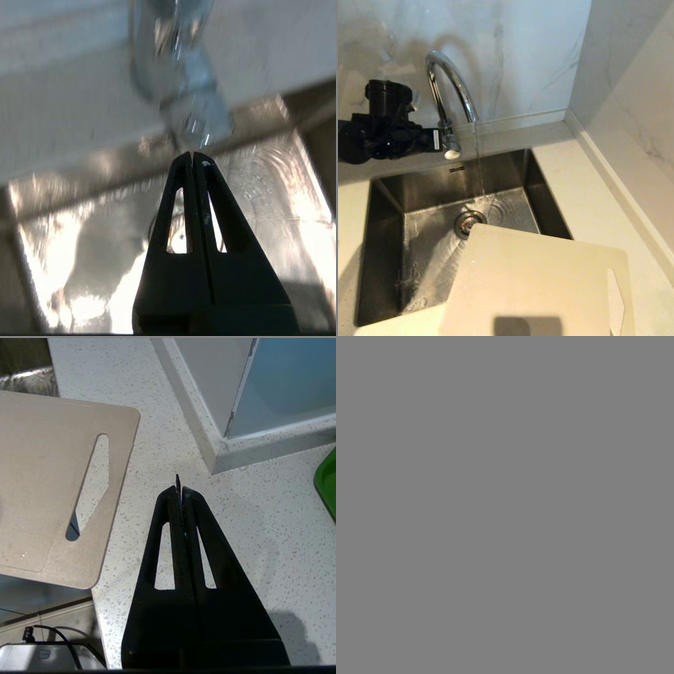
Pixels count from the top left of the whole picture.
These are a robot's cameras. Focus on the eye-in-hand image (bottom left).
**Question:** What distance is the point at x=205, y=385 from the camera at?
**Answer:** 37.3 cm

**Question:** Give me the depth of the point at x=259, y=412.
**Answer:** 34.0 cm

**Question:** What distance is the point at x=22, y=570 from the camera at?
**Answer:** 33.6 cm

